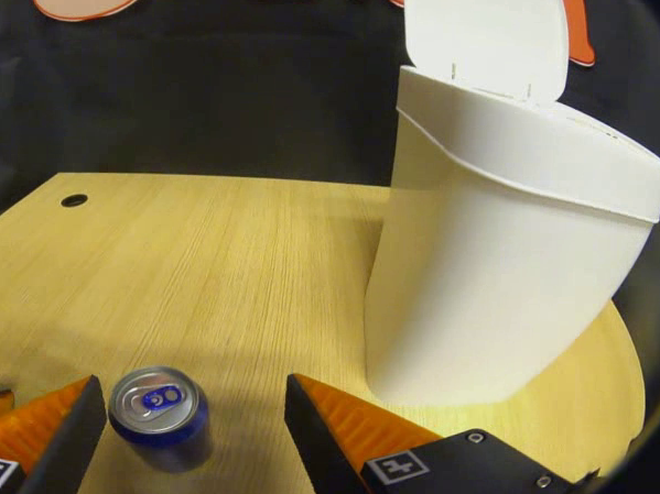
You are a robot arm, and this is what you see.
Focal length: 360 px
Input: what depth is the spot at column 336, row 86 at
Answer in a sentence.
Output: Seen from the camera, the spot at column 336, row 86 lies at a depth of 51.6cm.
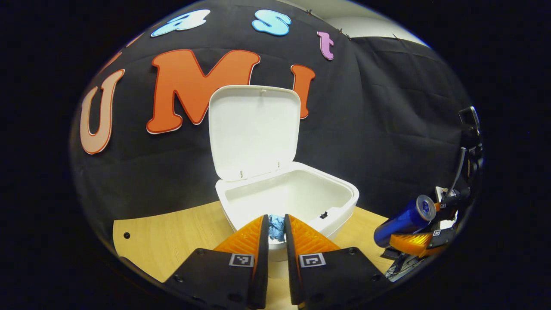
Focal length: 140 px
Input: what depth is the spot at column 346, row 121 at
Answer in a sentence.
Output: Seen from the camera, the spot at column 346, row 121 lies at a depth of 71.8cm.
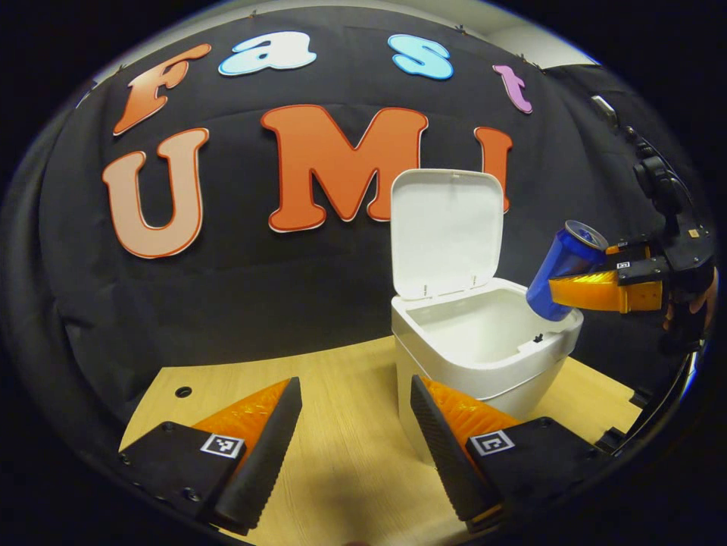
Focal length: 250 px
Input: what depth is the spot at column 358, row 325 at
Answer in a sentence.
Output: Seen from the camera, the spot at column 358, row 325 lies at a depth of 67.1cm.
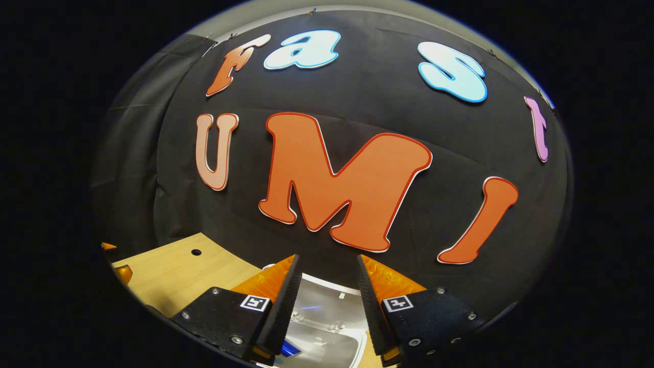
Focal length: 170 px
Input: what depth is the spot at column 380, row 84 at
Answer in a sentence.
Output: Seen from the camera, the spot at column 380, row 84 lies at a depth of 24.8cm.
